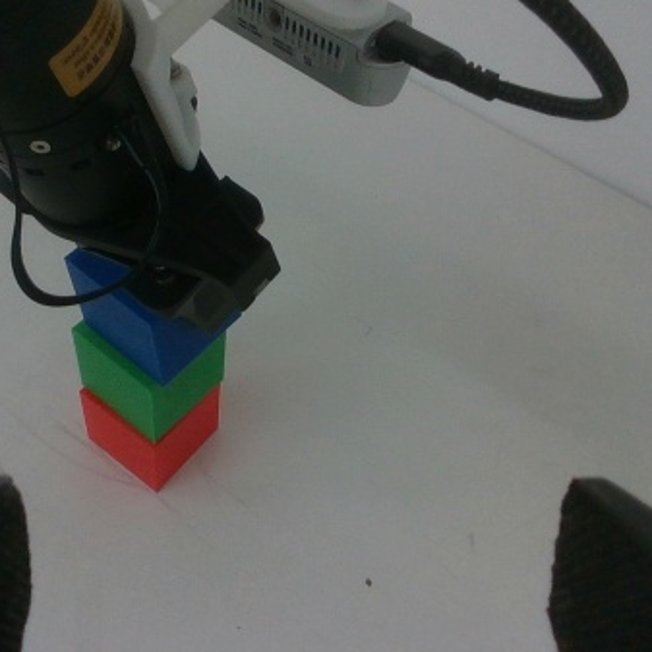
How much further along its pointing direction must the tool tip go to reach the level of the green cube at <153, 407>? 24.6 cm
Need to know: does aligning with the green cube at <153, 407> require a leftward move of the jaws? Yes
